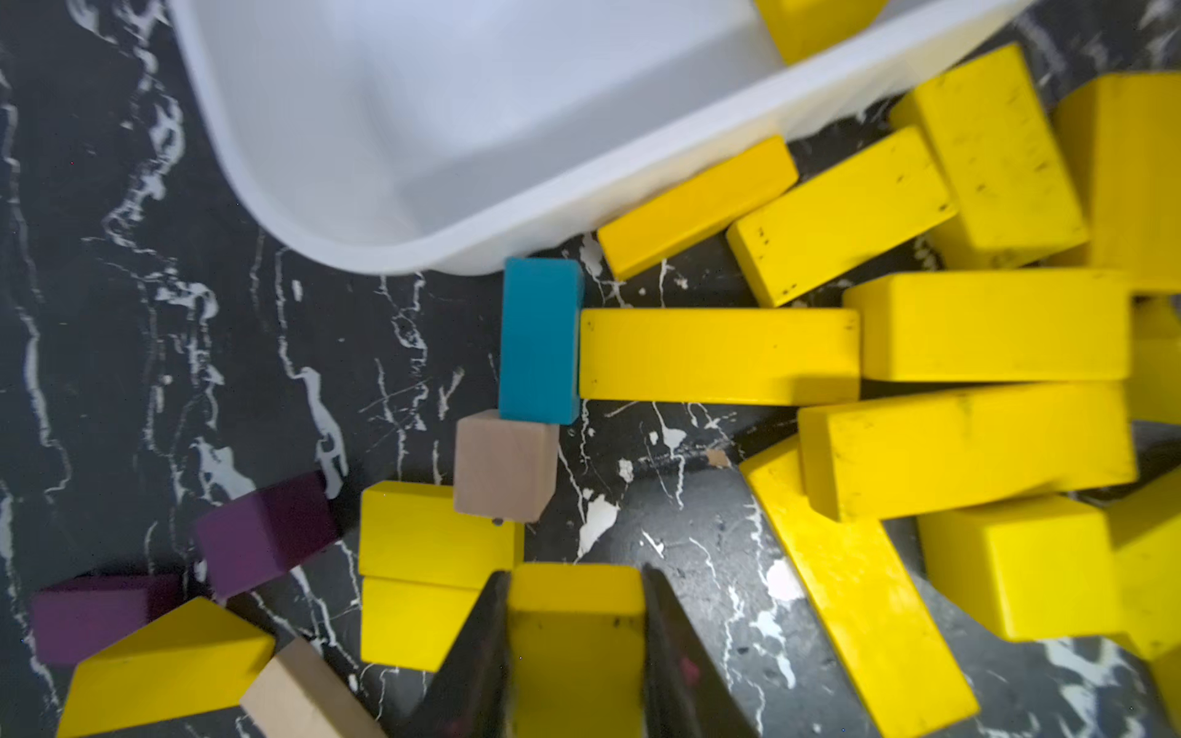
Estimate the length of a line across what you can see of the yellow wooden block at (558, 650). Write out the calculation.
Real size ~ 2.5 cm
Opposite edges: (511, 650), (645, 650)
Size in pixels = 645 - 511 = 134 px
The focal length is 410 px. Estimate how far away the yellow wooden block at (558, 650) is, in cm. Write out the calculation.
Depth = focal length * real size / size in pixels = 410 * 2.5 / 134 = 7.6 cm
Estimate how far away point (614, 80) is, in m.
0.150
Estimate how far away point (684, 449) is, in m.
0.152
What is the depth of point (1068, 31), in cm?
13.3
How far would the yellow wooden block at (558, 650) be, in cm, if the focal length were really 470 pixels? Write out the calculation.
Depth = focal length * real size / size in pixels = 470 * 2.5 / 134 = 8.8 cm
